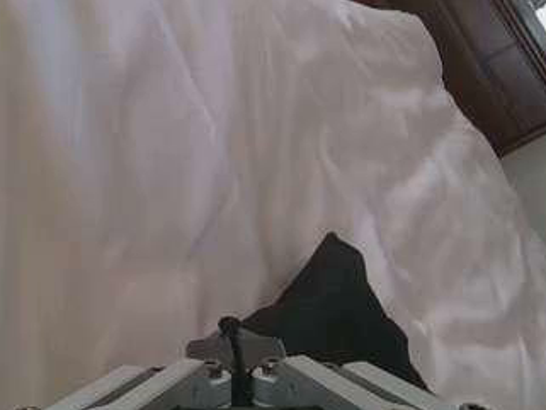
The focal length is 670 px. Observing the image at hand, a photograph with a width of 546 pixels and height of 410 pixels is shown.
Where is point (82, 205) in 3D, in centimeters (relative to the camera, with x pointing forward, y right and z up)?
(22.3, -6.5, 0.0)

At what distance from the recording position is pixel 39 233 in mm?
200

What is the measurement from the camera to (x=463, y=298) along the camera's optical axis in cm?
66.2

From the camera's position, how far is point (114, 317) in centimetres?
22.1

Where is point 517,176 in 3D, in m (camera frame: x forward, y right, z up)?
(3.434, 1.185, 0.143)

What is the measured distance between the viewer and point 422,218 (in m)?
0.675

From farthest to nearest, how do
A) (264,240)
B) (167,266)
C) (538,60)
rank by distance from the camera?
1. (538,60)
2. (264,240)
3. (167,266)

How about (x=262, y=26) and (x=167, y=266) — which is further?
(x=262, y=26)

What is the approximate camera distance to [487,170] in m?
1.296

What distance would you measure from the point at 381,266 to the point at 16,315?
32.2cm

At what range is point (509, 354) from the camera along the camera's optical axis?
67.9cm

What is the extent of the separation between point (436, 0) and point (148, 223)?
2.893 meters

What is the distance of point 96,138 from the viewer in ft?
0.788

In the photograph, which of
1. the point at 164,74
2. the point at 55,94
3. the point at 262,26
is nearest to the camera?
the point at 55,94

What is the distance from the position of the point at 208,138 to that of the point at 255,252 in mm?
58

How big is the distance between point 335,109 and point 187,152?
303mm

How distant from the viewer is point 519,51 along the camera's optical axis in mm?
2870

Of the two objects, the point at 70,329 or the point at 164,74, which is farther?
the point at 164,74

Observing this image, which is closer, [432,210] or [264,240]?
[264,240]

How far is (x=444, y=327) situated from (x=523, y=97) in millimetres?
2545

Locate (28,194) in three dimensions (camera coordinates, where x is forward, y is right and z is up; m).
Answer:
(0.200, -0.075, 0.003)

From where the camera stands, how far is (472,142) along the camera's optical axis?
1.330m

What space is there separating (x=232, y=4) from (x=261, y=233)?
0.138m
